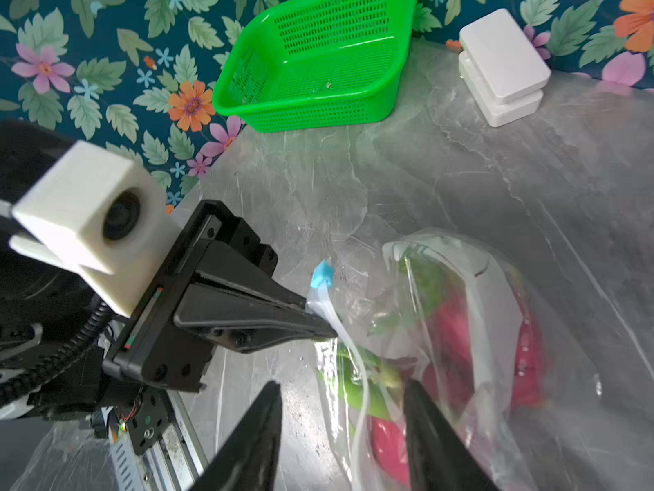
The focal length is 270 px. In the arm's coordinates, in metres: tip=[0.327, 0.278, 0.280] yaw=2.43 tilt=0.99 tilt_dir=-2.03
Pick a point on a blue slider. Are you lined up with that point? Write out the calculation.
Blue slider: pixel (321, 272)
Going straight down, the gripper lands at: (416, 395)
Gap right in the picture: about -0.021 m
Gap up in the picture: about 0.058 m
Picture right, in the arm's axes = (cos(yaw), sin(yaw)) = (cos(2.43), sin(2.43)) = (-0.757, 0.653)
Picture up, in the arm's axes = (-sin(yaw), cos(yaw)) = (-0.653, -0.757)
Move = gap right * picture right + gap up * picture up = -0.021 * (-0.757, 0.653) + 0.058 * (-0.653, -0.757) = (-0.022, -0.058) m
Target = tip + move = (0.327, 0.278) + (-0.022, -0.058) = (0.305, 0.220) m
Length of the move = sqrt((-0.022)^2 + (-0.058)^2) = 0.062 m
Lined up (within 0.02 m)? 0.062 >= 0.02, so no
